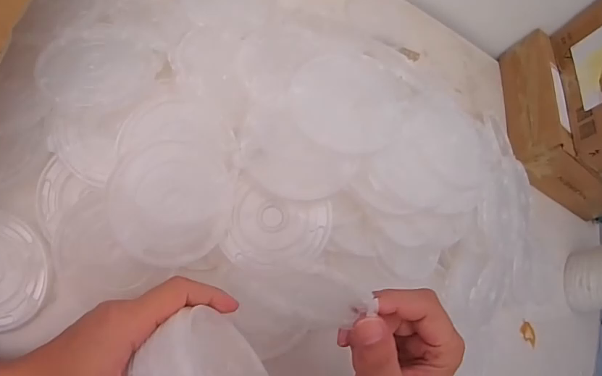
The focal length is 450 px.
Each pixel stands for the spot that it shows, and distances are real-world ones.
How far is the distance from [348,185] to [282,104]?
76mm

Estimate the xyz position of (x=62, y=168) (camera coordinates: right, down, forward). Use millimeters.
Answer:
(-162, -11, 274)

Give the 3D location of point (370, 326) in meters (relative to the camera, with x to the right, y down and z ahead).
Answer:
(0.041, 0.075, 0.236)

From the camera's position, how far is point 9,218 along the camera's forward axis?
260 mm

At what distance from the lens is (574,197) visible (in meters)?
0.593

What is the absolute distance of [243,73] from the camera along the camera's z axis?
0.334 meters

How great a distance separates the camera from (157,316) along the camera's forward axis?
0.237 metres

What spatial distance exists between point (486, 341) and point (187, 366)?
372 millimetres

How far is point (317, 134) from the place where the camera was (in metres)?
0.319

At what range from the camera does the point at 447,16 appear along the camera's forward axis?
58.8cm

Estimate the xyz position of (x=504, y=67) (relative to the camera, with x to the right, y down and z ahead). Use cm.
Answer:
(32.5, -17.0, 62.5)

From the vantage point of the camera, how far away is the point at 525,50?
586 millimetres

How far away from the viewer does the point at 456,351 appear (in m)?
0.252

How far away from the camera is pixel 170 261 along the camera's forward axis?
29.0cm
